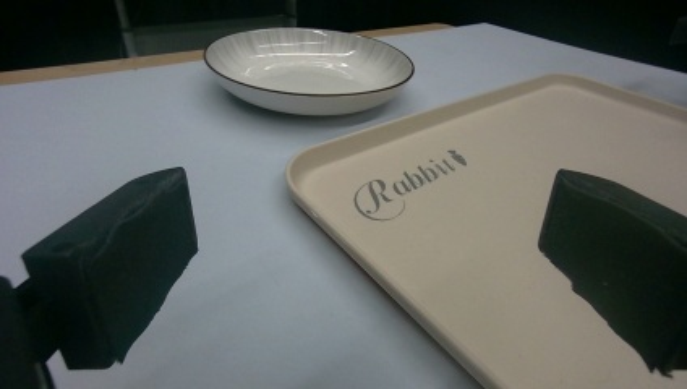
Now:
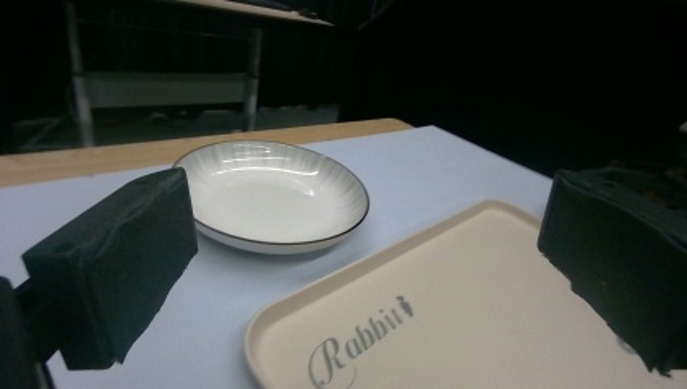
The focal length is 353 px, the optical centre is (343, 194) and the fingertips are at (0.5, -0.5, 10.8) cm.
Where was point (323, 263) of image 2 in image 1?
[367, 123]
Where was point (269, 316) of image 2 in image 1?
[311, 158]
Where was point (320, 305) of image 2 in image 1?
[364, 155]
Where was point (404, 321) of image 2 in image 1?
[456, 169]
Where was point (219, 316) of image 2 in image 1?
[261, 162]
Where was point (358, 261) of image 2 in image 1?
[403, 118]
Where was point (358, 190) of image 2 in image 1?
[402, 61]
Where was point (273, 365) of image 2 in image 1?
[316, 197]
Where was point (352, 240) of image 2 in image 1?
[397, 109]
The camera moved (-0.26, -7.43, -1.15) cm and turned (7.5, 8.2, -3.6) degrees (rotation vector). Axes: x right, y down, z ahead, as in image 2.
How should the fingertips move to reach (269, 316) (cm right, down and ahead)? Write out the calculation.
Same point in image 1: (311, 158)
Lens distortion: small
With the camera's turn undone = (311, 158) rotated by (-7.5, -8.2, 3.6) degrees = (260, 201)
Parallax in y = 201 - 316 = -115 px
Pixels from centre = 201 - 194 = 7 px
Depth = (focal length * move down - pixels from centre * move ahead) / parallax = (353 * (-7.43) - 7 * (-1.15)) / (-115) = (-2622.79 - (-8.05)) / (-115) = -2614.74 / (-115) = 22.7 cm
Right of the camera = (x - centre x) * depth / focal length = (269 - 343) * 22.7 / 353 = -4.8 cm
Down from the camera = (y - centre y) * depth / focal length = (316 - 194) * 22.7 / 353 = 7.8 cm
From the fingertips = (right, down, depth) - fingertips = (-4.8, 7.8, 22.7) - (0.5, -0.5, 10.8) = (-5.3, 8.3, 11.9) cm
Between the fingers? no
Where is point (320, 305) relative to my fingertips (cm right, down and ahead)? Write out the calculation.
Same point in image 1: (364, 155)
Lens distortion: small
With the camera's turn undone = (364, 155) rotated by (-7.5, -8.2, 3.6) degrees = (314, 201)
Parallax in y = 201 - 305 = -104 px
Pixels from centre = 201 - 194 = 7 px
Depth = (focal length * move down - pixels from centre * move ahead) / parallax = (353 * (-7.43) - 7 * (-1.15)) / (-104) = (-2622.79 - (-8.05)) / (-104) = -2614.74 / (-104) = 25.1 cm
Right of the camera = (x - centre x) * depth / focal length = (320 - 343) * 25.1 / 353 = -1.6 cm
Down from the camera = (y - centre y) * depth / focal length = (305 - 194) * 25.1 / 353 = 7.9 cm
From the fingertips = (right, down, depth) - fingertips = (-1.6, 7.9, 25.1) - (0.5, -0.5, 10.8) = (-2.1, 8.4, 14.3) cm
Between the fingers? no
